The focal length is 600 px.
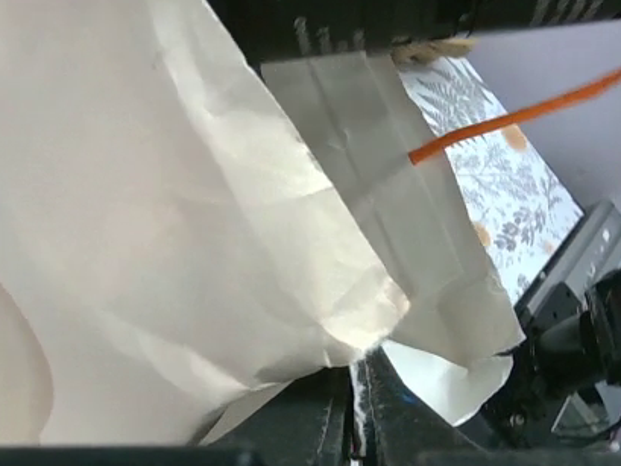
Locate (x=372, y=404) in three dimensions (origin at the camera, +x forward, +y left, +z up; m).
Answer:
(0.095, -0.010, -0.028)

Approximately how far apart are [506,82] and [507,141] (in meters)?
0.10

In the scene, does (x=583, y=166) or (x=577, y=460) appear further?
(x=583, y=166)

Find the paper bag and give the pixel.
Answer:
[116,210]

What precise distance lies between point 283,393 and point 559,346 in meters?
0.45

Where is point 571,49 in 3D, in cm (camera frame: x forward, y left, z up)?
(66.4, -29.6, 20.8)

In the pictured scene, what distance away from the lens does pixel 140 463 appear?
0.03 m

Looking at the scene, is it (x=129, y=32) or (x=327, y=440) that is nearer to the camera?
(x=327, y=440)

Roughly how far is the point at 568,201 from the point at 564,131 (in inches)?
3.65

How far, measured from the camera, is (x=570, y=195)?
686 millimetres

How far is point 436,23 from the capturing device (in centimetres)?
14.1

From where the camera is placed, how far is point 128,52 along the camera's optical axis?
110 mm

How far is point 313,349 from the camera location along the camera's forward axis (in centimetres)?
9.6

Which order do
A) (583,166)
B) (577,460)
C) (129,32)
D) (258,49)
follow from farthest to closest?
1. (583,166)
2. (258,49)
3. (129,32)
4. (577,460)

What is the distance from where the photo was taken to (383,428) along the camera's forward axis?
0.08 meters

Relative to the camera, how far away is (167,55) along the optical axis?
10.8 centimetres

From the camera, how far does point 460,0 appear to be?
0.445 ft
